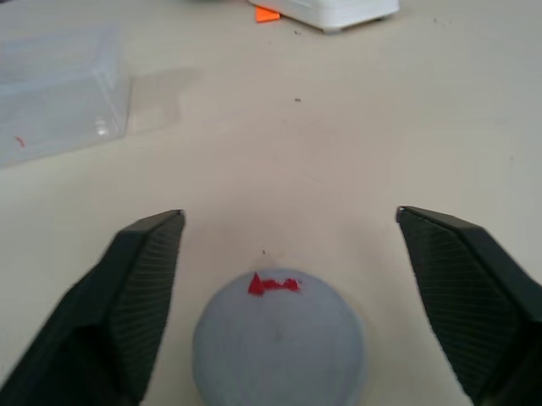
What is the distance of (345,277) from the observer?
11.9 centimetres

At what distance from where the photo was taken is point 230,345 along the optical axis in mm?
98

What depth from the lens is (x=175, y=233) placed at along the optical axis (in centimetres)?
9.4

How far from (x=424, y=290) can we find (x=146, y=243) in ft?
0.23

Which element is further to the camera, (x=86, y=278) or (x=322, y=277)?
(x=322, y=277)

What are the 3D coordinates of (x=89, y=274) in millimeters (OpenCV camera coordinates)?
(-34, 14, 64)

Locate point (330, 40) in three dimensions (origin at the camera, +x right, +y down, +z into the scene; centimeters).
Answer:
(5.9, -14.9, 31.2)

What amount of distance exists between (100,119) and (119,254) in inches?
6.90

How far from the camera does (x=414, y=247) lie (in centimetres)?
9.2

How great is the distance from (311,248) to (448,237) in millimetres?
63

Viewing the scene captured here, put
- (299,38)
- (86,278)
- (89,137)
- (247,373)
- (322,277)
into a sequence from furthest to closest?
(299,38)
(89,137)
(322,277)
(247,373)
(86,278)

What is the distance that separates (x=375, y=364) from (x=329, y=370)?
0.02 metres

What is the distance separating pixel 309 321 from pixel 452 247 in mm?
47

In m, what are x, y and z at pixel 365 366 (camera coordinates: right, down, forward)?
(0.028, 0.048, 0.095)

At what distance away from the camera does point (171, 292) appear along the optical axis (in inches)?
3.45

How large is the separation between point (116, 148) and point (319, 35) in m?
0.22

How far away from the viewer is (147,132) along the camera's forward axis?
9.06 inches

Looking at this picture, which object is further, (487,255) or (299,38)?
(299,38)

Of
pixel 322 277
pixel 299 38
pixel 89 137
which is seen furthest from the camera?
pixel 299 38

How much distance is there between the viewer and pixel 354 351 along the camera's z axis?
3.74 inches

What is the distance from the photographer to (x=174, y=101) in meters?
0.26

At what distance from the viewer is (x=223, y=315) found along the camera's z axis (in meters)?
0.11

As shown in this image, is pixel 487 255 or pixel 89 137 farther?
pixel 89 137
